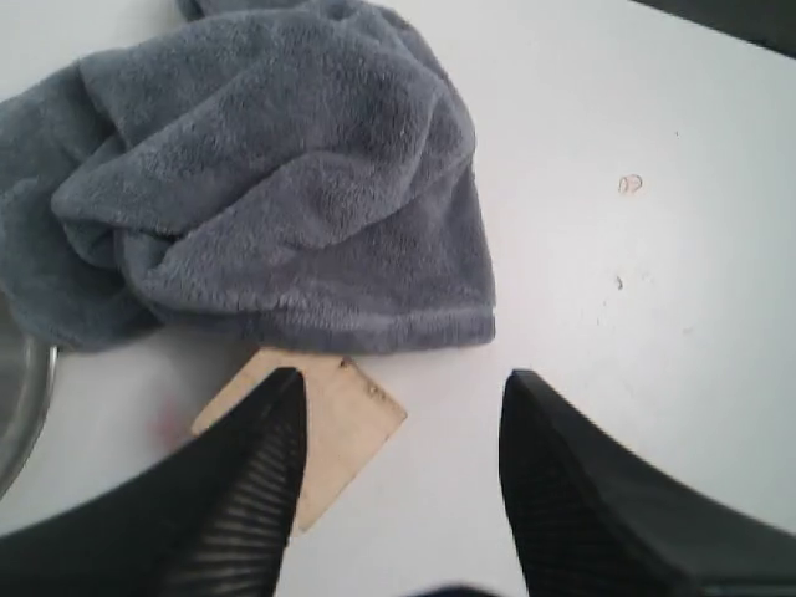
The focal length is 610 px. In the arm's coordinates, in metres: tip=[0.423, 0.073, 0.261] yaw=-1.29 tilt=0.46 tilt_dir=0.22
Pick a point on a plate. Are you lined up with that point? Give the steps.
Plate: pixel (26, 357)
Going straight down, the gripper lands at: (378, 369)
Offset right in the picture: about -0.218 m
Offset up in the picture: about 0.006 m
Picture right, in the arm's axes = (cos(yaw), sin(yaw)) = (cos(-1.29), sin(-1.29)) = (0.277, -0.961)
Picture up, in the arm's axes = (-sin(yaw), cos(yaw)) = (0.961, 0.277)
Move = offset right * picture right + offset up * picture up = -0.218 * (0.277, -0.961) + 0.006 * (0.961, 0.277) = (-0.055, 0.211) m
Target = tip + move = (0.423, 0.073) + (-0.055, 0.211) = (0.368, 0.284) m
Distance to move = sqrt((-0.055)^2 + 0.211^2) = 0.218 m
Lined up (within 0.02 m)? 0.218 >= 0.02, so no
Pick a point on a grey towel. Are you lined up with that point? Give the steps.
Grey towel: pixel (253, 173)
Going straight down, the gripper lands at: (378, 369)
Offset right in the picture: about -0.067 m
Offset up in the picture: about 0.103 m
Picture right, in the arm's axes = (cos(yaw), sin(yaw)) = (cos(-1.29), sin(-1.29)) = (0.277, -0.961)
Picture up, in the arm's axes = (-sin(yaw), cos(yaw)) = (0.961, 0.277)
Move = offset right * picture right + offset up * picture up = -0.067 * (0.277, -0.961) + 0.103 * (0.961, 0.277) = (0.080, 0.093) m
Target = tip + move = (0.423, 0.073) + (0.080, 0.093) = (0.503, 0.166) m
Distance to move = sqrt(0.080^2 + 0.093^2) = 0.123 m
Lined up (within 0.02 m)? 0.123 >= 0.02, so no
